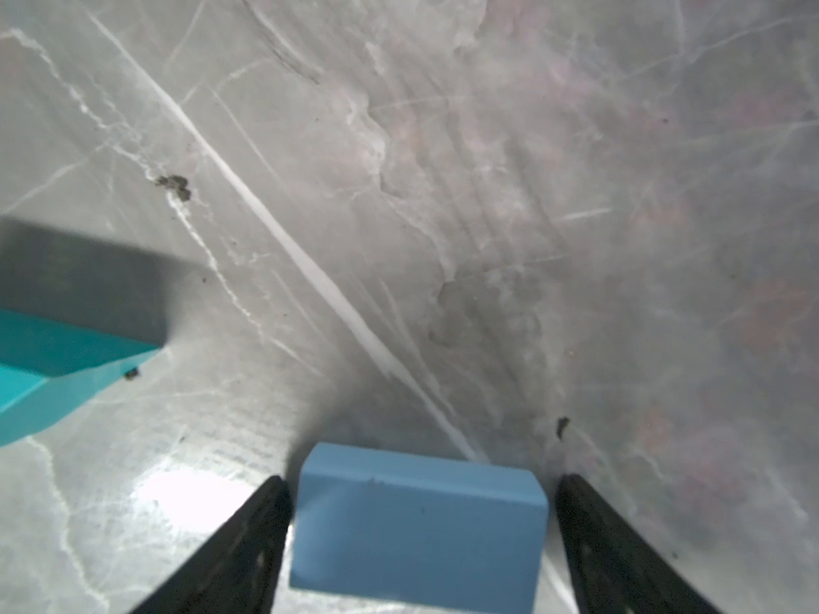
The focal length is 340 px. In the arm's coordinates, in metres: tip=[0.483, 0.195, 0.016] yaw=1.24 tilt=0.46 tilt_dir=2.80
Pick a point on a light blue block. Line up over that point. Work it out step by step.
Light blue block: pixel (417, 526)
Where the gripper would land: (423, 501)
Gap right in the image ≈ -0.002 m
Gap up in the image ≈ 0.003 m
Image right, in the arm's axes = (cos(yaw), sin(yaw)) = (cos(1.24), sin(1.24)) = (0.325, 0.946)
Image up, in the arm's axes = (-sin(yaw), cos(yaw)) = (-0.946, 0.325)
Move = gap right × image right + gap up × image up = -0.002 × (0.325, 0.946) + 0.003 × (-0.946, 0.325) = (-0.003, -0.001) m
Goal = tip + move = (0.483, 0.195) + (-0.003, -0.001) = (0.480, 0.194) m
Length of the move = √((-0.003)² + (-0.001)²) = 0.003 m
Already lined up (within 0.02 m)? 0.003 < 0.02, so yes
